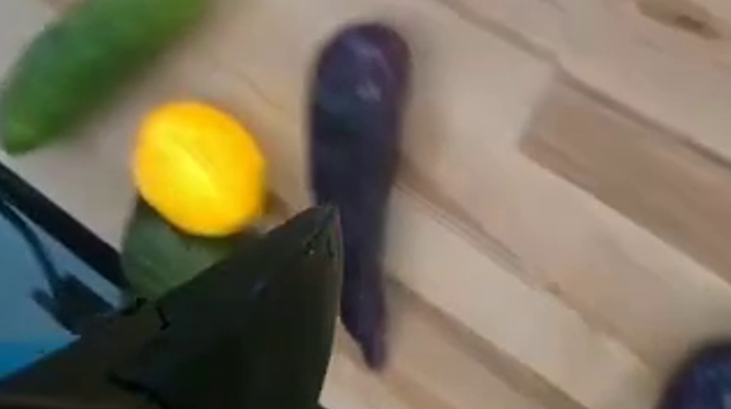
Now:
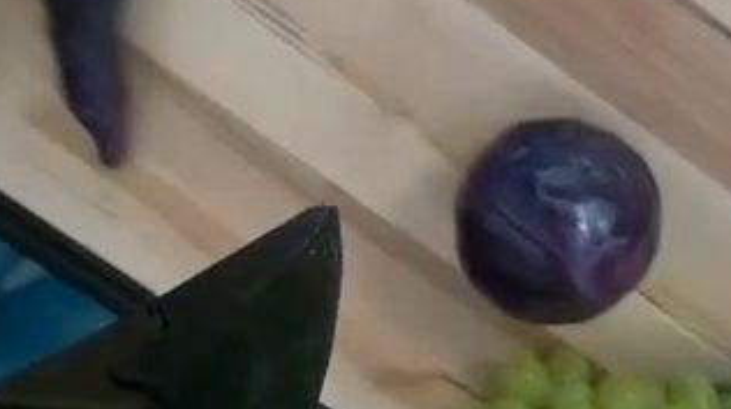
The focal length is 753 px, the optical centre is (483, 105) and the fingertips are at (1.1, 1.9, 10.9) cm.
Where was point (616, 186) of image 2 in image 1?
out of view
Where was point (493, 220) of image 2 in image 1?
out of view
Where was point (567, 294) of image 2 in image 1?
out of view
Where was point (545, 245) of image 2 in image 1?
out of view
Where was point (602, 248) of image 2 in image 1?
out of view
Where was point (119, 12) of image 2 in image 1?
[380, 252]
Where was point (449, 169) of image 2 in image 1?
[650, 376]
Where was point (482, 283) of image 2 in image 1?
out of view
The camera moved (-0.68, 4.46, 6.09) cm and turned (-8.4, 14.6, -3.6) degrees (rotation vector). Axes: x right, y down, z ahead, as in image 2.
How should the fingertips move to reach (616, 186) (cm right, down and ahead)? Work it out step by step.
Match in image 1: out of view, so can't triangulate
Estimated depth ≈ 22.5 cm
Right of the camera = (x − centre x) × depth / focal length = (616 − 483) × 22.5 / 753 = 4.0 cm
Down from the camera = (y − centre y) × depth / focal length = (186 − 105) × 22.5 / 753 = 2.4 cm
From the fingertips = (right, down, depth) − fingertips = (4.0, 2.4, 22.5) − (1.1, 1.9, 10.9) = (2.9, 0.5, 11.6) cm
Between the fingers? no
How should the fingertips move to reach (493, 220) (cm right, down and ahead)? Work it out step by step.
Match in image 1: out of view, so can't triangulate
Estimated depth ≈ 22.7 cm
Right of the camera = (x − centre x) × depth / focal length = (493 − 483) × 22.7 / 753 = 0.3 cm
Down from the camera = (y − centre y) × depth / focal length = (220 − 105) × 22.7 / 753 = 3.5 cm
From the fingertips = (right, down, depth) − fingertips = (0.3, 3.5, 22.7) − (1.1, 1.9, 10.9) = (-0.8, 1.6, 11.8) cm
Between the fingers? no
